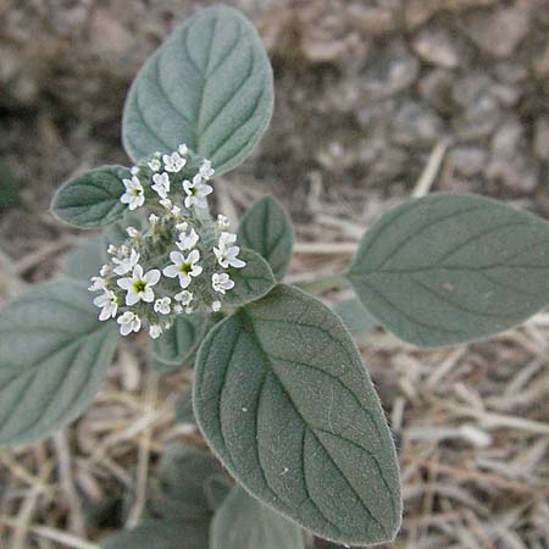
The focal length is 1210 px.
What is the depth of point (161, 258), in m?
0.17
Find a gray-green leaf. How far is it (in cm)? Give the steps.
Location: (203, 92)
Edges: (136, 160), (255, 31)
Apparent size = √((255 − 136)² + (160 − 31)²) = 176 px
Real size ≈ 2.8 cm
Distance from the camera = focal length × real size ÷ apparent size = 1210 × 2.8 ÷ 176 = 19.2 cm
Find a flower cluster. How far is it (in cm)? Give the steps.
Location: (167, 248)
Edges: (150, 336), (192, 153)
Apparent size = √((192 − 150)² + (336 − 153)²) = 188 px
Real size ≈ 2.6 cm
Distance from the camera = focal length × real size ÷ apparent size = 1210 × 2.6 ÷ 188 = 16.7 cm
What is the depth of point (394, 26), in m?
0.26
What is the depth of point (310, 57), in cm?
26.0
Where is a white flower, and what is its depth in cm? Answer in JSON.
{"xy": [139, 286], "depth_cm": 16.1}
